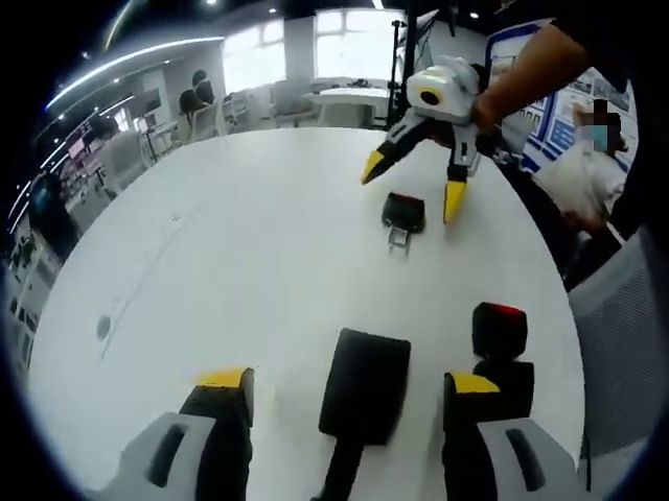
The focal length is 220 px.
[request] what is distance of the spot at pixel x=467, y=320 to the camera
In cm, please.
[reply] Approximately 19.0 cm.
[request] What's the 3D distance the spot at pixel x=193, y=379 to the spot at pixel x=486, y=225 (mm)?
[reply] Roughly 416 mm in a straight line.
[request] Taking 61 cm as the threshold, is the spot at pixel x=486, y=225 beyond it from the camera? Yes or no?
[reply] No
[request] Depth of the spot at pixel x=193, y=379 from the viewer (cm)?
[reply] Estimated at 14.5 cm.
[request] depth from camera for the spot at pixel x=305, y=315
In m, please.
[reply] 0.194 m or so.
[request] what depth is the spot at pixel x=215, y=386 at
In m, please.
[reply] It's roughly 0.082 m from the lens.
